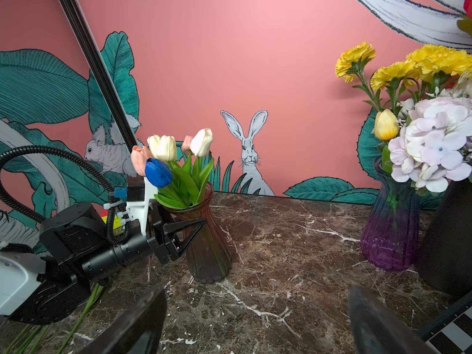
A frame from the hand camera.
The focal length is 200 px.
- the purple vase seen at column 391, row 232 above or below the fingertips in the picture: above
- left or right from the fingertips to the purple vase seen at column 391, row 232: right
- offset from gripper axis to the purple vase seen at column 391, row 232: 27.0 centimetres to the right, 17.5 centimetres down
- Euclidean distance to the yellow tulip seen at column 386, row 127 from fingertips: 32.6 centimetres
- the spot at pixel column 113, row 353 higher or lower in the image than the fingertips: lower
